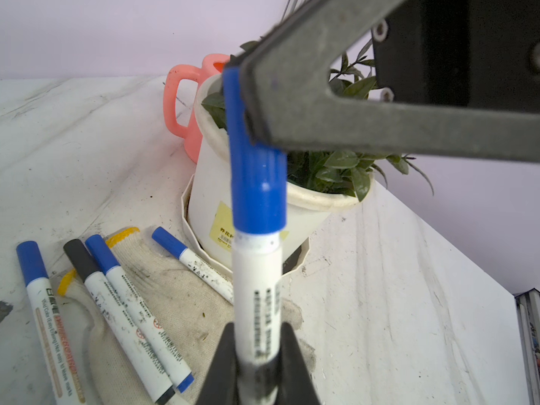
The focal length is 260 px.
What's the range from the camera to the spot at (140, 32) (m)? I'd estimate 0.386 metres.
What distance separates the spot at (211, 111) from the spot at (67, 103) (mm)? Estimated: 277 millimetres.
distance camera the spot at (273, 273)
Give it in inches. About 2.5 inches from the camera.
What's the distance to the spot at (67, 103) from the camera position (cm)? I'd say 32.3 centimetres.
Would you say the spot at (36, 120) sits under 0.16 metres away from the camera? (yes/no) no
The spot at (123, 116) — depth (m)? Estimated at 0.352 metres.
